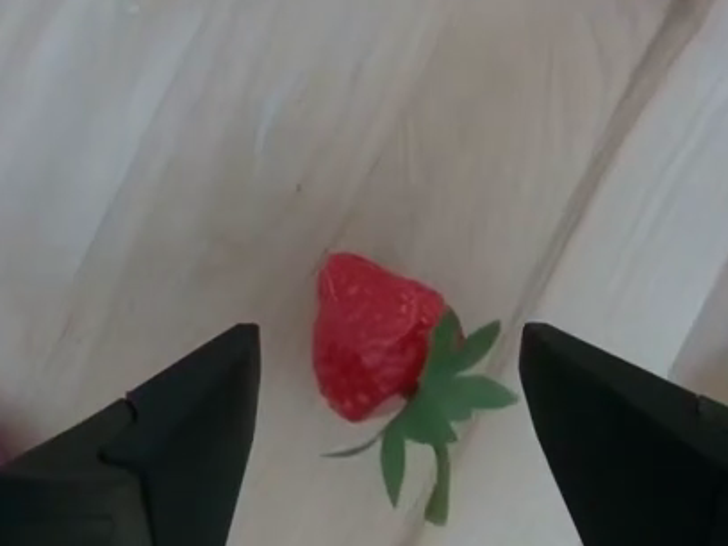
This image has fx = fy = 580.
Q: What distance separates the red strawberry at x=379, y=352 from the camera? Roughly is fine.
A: 105 millimeters
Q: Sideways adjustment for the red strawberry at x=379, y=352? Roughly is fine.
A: 4 millimeters left
